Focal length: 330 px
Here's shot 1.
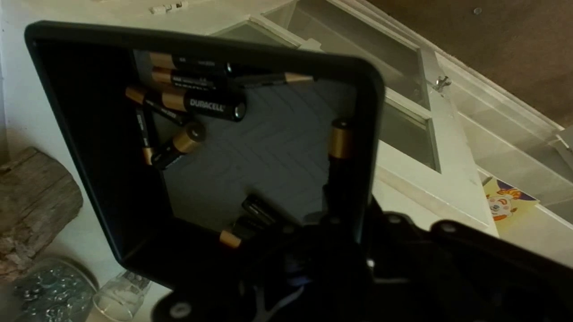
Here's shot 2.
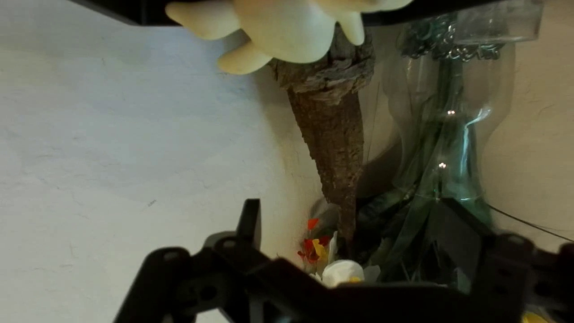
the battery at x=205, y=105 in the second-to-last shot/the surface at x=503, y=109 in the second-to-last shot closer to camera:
battery at x=205, y=105 in the second-to-last shot
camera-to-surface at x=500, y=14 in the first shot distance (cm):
104.4
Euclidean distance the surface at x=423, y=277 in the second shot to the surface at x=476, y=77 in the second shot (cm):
21.6
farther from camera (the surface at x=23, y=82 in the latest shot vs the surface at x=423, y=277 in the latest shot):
surface at x=423, y=277 in the latest shot
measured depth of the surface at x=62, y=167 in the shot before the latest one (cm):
36.5
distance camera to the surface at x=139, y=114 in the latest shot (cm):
27.0
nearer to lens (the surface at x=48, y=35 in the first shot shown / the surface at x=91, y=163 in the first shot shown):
surface at x=48, y=35 in the first shot shown
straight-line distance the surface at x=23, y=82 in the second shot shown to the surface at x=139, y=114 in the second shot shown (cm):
7.6
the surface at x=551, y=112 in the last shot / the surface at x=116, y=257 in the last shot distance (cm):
47.4
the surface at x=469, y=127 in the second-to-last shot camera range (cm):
87.1
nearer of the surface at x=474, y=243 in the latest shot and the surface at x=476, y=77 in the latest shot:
surface at x=474, y=243 in the latest shot
